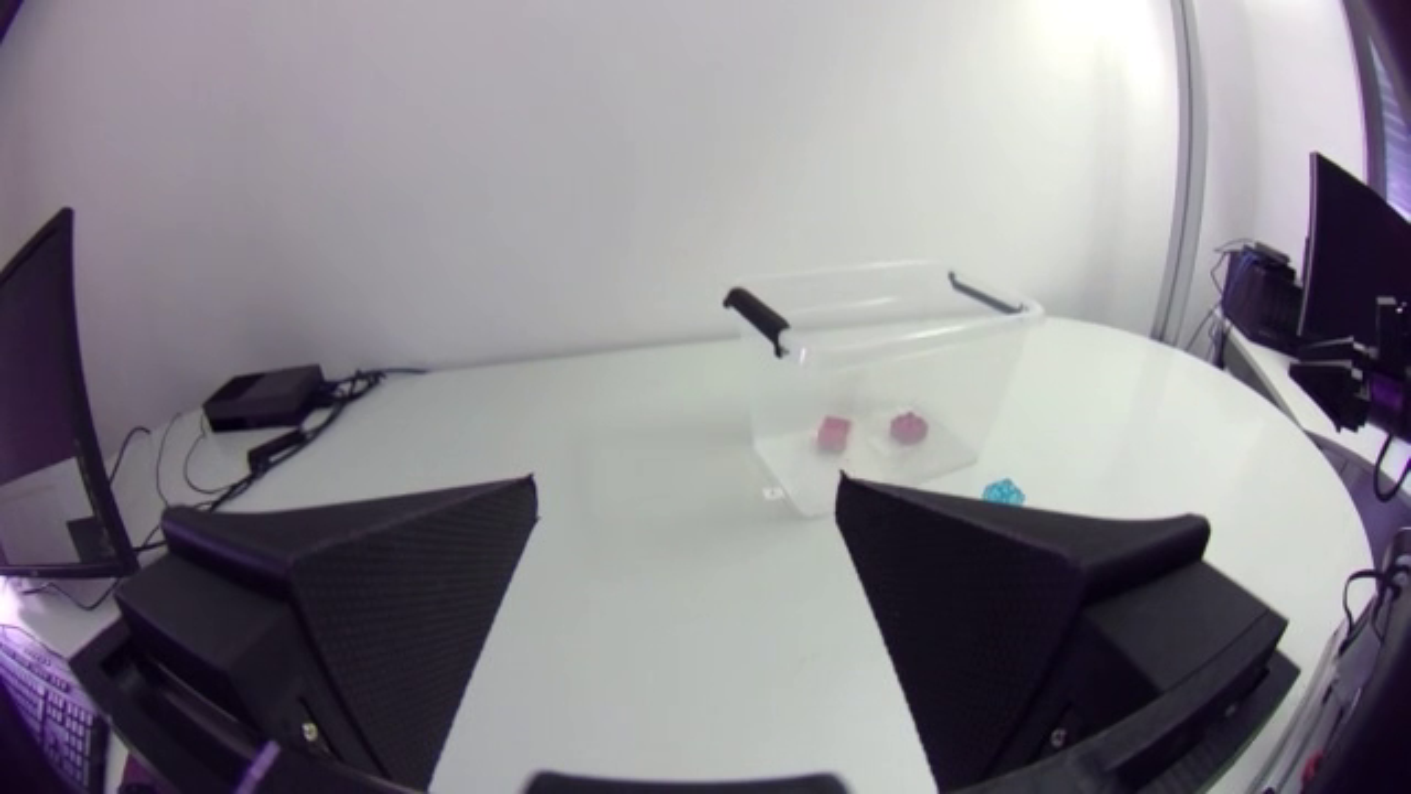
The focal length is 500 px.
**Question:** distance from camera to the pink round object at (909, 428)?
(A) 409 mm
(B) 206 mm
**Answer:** (A) 409 mm

